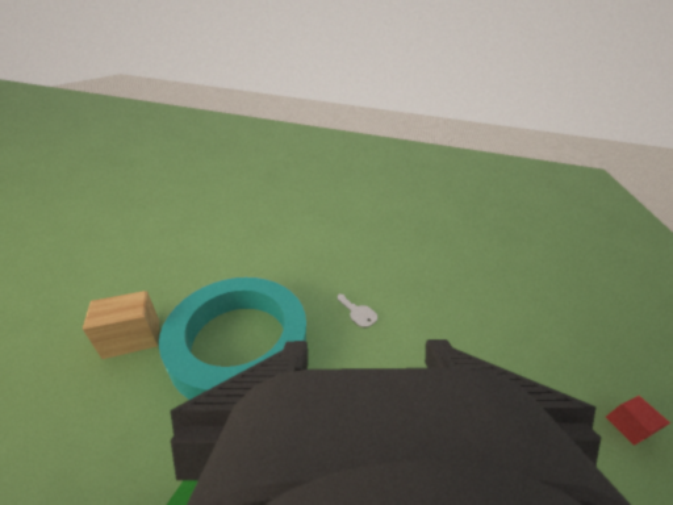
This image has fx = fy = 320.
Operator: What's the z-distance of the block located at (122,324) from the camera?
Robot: It's about 9.1 in away.
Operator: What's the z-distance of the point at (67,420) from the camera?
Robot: It's about 8.3 in away.
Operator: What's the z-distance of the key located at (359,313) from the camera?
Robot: It's about 11.7 in away.
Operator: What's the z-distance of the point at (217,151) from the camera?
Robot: It's about 23.4 in away.
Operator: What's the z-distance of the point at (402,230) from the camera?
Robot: It's about 16.6 in away.
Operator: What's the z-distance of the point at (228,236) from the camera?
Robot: It's about 15.2 in away.
